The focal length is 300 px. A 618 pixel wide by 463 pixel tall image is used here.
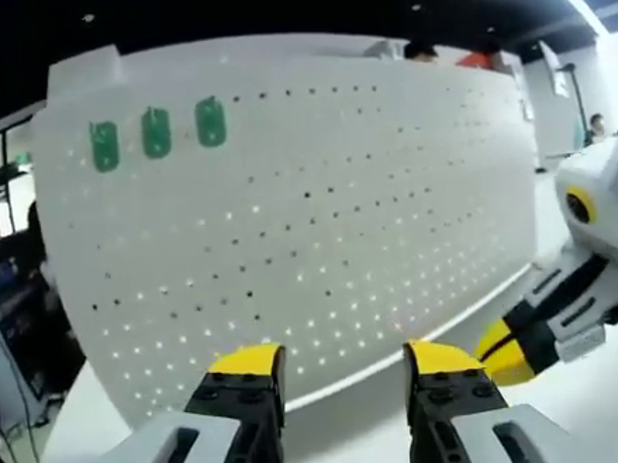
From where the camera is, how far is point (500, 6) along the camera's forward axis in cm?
228.1

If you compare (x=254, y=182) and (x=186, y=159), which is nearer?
(x=186, y=159)

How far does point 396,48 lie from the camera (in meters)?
2.54

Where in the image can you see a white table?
(614,425)

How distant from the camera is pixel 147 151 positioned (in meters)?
0.23

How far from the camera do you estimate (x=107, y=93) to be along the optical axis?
20.6 cm

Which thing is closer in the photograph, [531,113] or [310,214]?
[310,214]

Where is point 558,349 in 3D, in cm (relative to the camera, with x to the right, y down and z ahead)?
(13.5, 7.1, 11.4)

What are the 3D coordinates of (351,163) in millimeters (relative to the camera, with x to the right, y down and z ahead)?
(43, -69, 301)

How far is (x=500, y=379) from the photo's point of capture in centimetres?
13.9

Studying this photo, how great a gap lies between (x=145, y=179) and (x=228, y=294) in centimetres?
12.8

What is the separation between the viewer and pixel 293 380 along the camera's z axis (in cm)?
30.3

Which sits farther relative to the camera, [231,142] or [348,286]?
[348,286]

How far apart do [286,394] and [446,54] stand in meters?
4.41

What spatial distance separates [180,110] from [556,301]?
0.33 metres

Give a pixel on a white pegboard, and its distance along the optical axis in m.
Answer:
(307, 213), 0.290 m

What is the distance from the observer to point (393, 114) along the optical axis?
313 millimetres

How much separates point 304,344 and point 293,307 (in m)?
0.04

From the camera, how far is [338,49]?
2.76 metres
